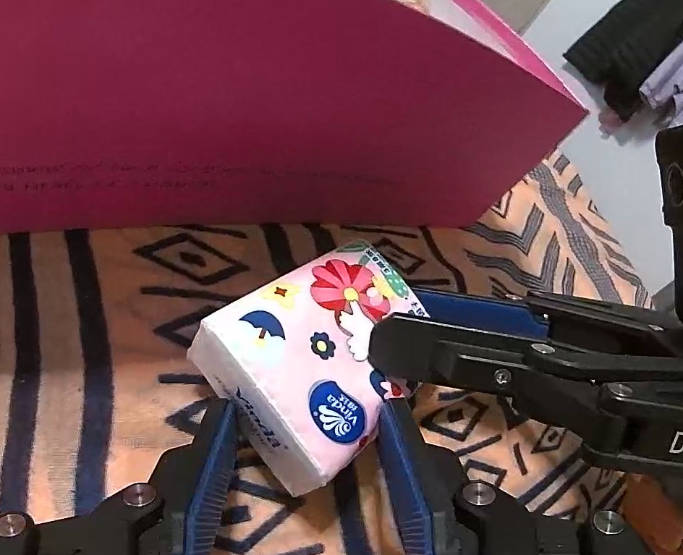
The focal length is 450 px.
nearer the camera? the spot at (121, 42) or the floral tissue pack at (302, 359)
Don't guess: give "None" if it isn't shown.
the spot at (121, 42)

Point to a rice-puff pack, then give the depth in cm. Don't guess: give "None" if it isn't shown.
None

